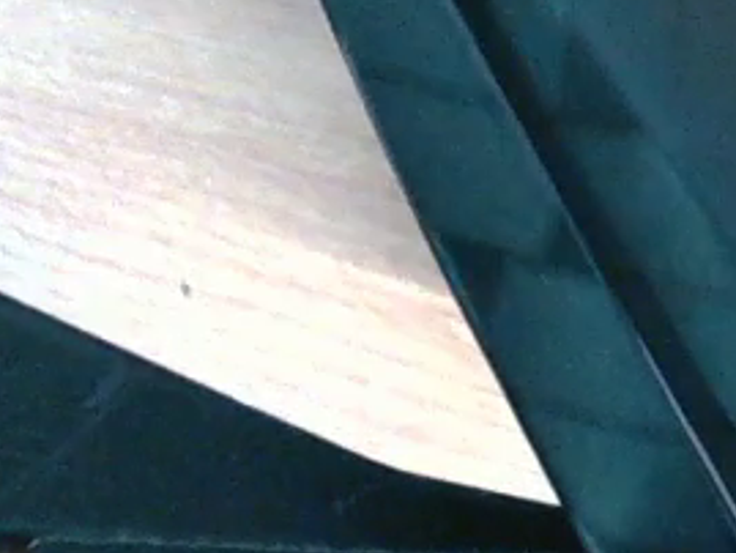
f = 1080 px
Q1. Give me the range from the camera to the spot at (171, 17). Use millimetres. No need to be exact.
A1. 184 mm.

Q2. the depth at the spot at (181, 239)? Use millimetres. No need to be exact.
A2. 193 mm.

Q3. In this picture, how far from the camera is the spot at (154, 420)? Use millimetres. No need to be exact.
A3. 89 mm.

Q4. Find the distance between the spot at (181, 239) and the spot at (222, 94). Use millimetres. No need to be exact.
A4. 27 mm.

